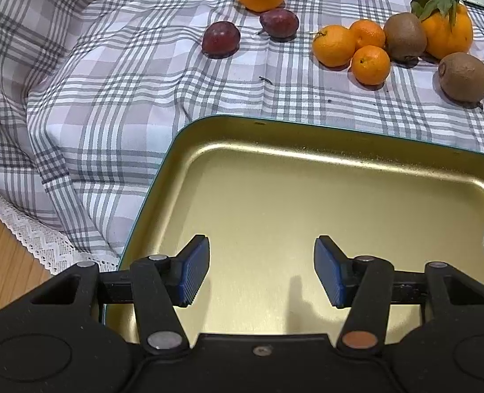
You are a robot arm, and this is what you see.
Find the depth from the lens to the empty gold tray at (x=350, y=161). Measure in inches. Approximately 10.6 in.
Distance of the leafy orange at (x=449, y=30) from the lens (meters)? 0.264 m or so.
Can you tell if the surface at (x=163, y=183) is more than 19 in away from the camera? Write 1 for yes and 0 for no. 0
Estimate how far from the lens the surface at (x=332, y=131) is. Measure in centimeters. About 25.7 cm.
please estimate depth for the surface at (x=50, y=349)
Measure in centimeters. The surface at (x=50, y=349) sits about 5.4 cm away.
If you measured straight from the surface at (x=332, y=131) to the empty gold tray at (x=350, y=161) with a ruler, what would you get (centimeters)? The distance is about 3.2 cm.
